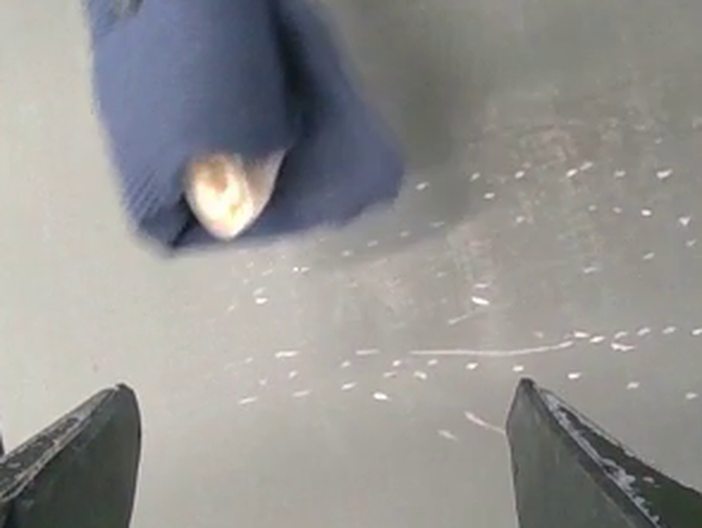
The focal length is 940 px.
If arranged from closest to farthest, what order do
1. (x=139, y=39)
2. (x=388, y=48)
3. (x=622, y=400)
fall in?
(x=139, y=39)
(x=622, y=400)
(x=388, y=48)

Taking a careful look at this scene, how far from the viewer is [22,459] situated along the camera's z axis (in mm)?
107

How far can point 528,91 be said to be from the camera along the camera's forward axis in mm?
264

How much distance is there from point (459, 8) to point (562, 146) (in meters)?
0.050

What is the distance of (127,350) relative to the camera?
30.7cm

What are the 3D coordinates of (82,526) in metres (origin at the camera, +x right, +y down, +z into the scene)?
(-0.033, 0.032, 0.113)

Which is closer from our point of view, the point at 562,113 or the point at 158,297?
the point at 562,113

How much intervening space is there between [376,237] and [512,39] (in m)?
0.069

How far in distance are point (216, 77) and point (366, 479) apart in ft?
0.452

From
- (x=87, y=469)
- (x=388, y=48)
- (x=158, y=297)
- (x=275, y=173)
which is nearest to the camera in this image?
(x=87, y=469)

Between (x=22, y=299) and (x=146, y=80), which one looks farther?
(x=22, y=299)

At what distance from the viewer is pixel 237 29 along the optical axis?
195 millimetres

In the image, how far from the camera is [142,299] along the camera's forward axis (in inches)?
12.04

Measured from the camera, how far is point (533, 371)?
262mm

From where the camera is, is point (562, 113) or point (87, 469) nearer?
point (87, 469)

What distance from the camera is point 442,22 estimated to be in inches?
10.72

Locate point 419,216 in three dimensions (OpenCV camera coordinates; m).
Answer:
(0.020, -0.014, 0.274)

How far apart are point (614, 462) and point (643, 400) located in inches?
5.92

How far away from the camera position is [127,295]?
0.308 metres

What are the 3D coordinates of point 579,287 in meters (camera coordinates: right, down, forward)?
(0.063, 0.007, 0.258)

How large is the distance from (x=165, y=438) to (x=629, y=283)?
0.153m

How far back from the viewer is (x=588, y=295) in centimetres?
25.7

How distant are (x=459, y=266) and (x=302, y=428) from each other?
7.0 cm
